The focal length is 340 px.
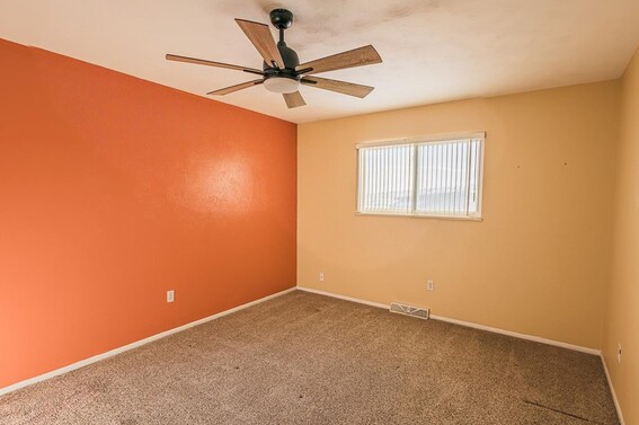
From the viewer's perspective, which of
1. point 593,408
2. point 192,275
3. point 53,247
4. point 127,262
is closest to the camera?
point 593,408

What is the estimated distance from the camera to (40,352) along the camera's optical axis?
256 centimetres

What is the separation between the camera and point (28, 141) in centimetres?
248

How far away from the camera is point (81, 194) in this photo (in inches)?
109

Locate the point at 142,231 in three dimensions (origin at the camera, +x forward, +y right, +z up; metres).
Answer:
(3.20, -1.67, -0.18)

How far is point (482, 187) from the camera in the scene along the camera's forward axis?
141 inches

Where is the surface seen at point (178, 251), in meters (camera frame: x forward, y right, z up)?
(3.51, -1.47, -0.41)

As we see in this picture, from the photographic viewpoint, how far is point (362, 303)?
447 centimetres

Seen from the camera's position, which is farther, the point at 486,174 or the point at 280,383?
the point at 486,174

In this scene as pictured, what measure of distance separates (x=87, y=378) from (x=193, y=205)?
176 centimetres

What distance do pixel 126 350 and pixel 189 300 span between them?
0.73 m

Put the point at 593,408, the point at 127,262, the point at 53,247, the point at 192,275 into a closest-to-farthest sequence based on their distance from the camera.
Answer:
the point at 593,408 → the point at 53,247 → the point at 127,262 → the point at 192,275

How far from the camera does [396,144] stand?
4124 mm

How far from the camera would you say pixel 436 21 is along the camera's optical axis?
204 cm

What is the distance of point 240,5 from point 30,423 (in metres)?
2.80

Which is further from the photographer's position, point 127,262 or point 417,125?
point 417,125

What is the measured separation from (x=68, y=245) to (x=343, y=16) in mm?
2668

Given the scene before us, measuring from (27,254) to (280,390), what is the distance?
82.8 inches

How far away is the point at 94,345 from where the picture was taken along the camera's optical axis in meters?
2.87

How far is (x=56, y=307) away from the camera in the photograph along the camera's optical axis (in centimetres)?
264

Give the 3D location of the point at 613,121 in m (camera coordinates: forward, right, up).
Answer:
(2.90, 2.57, 0.79)

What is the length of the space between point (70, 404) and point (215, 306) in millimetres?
1718

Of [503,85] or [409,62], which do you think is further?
[503,85]
